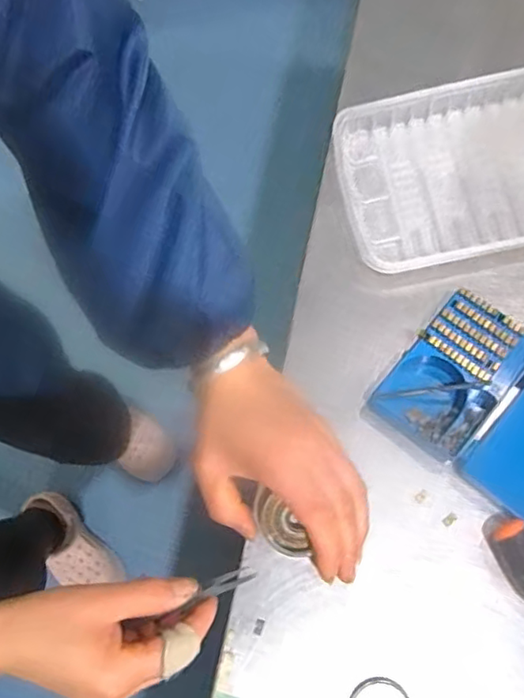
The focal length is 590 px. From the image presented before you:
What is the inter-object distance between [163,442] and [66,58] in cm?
86.4

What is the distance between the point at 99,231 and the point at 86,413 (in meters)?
0.337

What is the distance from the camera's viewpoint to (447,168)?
0.475 meters

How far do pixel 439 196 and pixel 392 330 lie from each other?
113mm

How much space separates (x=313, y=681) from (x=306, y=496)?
12.8cm

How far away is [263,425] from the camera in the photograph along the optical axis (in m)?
0.358

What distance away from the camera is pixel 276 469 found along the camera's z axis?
0.344m

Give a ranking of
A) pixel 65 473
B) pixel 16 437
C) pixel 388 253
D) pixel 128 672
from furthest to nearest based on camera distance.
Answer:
pixel 65 473 → pixel 16 437 → pixel 388 253 → pixel 128 672

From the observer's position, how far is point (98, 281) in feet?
1.148

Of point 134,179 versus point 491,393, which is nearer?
point 134,179

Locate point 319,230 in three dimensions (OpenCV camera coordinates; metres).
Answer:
(0.044, -0.085, 0.465)

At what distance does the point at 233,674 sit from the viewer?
0.349 m

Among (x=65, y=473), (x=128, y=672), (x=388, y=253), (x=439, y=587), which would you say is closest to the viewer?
(x=128, y=672)

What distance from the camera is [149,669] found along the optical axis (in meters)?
0.316

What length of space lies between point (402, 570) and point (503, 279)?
0.225 m

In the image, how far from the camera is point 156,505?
3.545ft

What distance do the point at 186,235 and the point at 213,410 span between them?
104 millimetres

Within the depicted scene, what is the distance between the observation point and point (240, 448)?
355 millimetres

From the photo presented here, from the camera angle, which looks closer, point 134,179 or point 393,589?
point 134,179

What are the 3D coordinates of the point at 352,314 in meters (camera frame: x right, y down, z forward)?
(0.067, -0.022, 0.440)

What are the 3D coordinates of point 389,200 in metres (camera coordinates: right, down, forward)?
(0.096, -0.106, 0.465)

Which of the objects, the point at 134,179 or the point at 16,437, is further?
the point at 16,437

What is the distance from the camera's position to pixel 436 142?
1.582 feet
